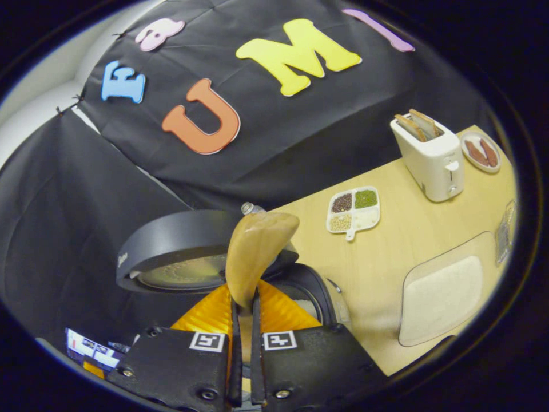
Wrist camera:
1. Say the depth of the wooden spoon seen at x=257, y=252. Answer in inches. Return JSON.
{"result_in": 3.6}
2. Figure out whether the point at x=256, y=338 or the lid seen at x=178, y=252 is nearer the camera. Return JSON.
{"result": "point at x=256, y=338"}
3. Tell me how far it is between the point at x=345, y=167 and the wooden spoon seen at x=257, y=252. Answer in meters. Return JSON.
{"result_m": 0.672}
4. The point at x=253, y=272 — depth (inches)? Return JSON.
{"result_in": 3.8}
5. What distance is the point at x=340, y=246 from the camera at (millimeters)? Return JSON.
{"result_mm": 464}
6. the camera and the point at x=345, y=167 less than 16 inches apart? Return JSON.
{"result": false}
